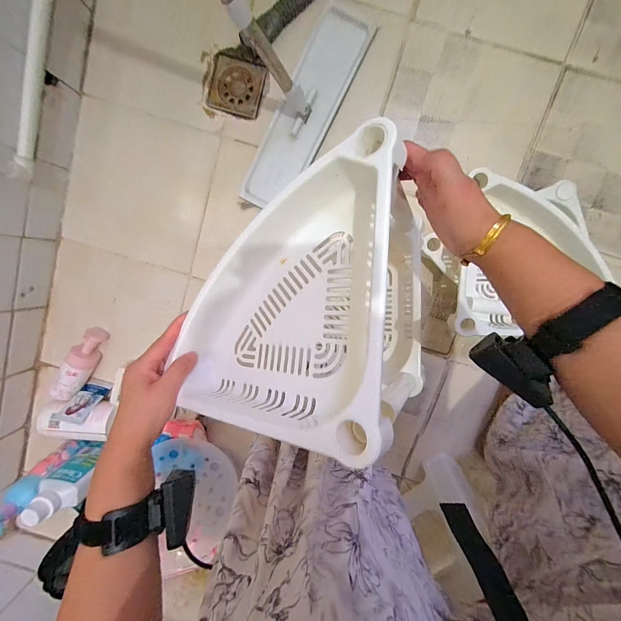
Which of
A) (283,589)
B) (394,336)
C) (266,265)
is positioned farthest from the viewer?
(394,336)

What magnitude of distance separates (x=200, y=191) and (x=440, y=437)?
30.14 inches

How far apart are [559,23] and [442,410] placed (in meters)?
0.796

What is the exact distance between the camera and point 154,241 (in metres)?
0.627

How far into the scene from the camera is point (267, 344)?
336 mm

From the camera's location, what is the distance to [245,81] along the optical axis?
1.896 ft

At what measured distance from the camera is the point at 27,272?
596mm

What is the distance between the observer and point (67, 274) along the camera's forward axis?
0.651m

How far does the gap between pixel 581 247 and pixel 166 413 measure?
2.167 ft

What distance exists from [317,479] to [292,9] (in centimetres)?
78.9

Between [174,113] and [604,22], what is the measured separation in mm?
847

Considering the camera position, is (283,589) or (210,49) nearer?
(283,589)

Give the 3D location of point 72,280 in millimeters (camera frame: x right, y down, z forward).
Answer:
(-550, -69, 652)

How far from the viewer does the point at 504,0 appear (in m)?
0.533

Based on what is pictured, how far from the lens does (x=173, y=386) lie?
31.8 centimetres

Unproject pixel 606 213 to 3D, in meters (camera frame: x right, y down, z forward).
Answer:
(0.605, -0.198, 0.576)

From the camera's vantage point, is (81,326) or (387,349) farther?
(81,326)

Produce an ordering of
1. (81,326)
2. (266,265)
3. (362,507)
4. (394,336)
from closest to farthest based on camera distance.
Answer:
(362,507) < (266,265) < (394,336) < (81,326)

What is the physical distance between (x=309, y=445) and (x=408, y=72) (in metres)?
0.692

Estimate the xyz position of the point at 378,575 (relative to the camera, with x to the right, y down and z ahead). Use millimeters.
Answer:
(54, 210, 224)

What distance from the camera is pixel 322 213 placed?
0.308 metres

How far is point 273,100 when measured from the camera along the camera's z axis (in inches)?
22.65

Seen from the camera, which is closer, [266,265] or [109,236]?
[266,265]
